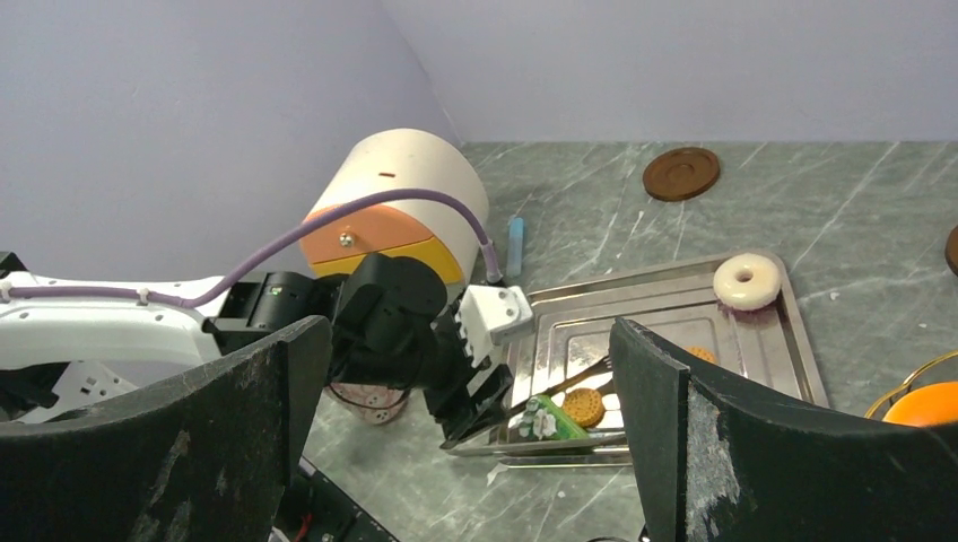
Q: Would the gripper's fingertips pass the green treat on a forward move of 0.093 m?
A. No
B. Yes
A: A.
Q: What lateral direction should the gripper take to retreat from the orange cookie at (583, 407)?
A. right
B. left
A: B.
Q: Is the green treat farther left than the robot hand?
A. No
B. Yes
A: A.
Q: Would a 0.2 m forward shift leave the gripper's fingertips short of the orange cookie?
A. No
B. Yes
A: A.
